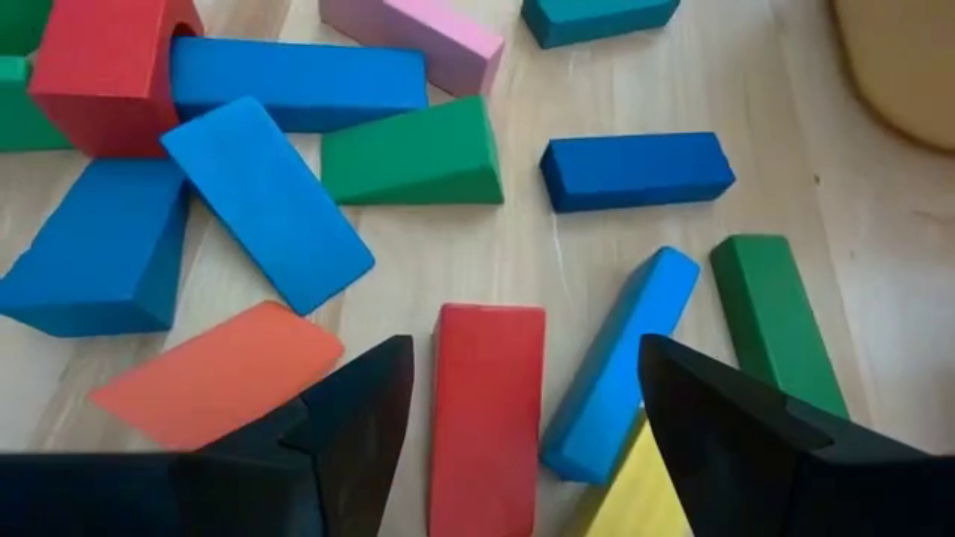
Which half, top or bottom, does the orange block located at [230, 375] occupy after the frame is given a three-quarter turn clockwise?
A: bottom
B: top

A

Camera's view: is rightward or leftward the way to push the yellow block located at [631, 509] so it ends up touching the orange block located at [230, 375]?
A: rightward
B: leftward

B

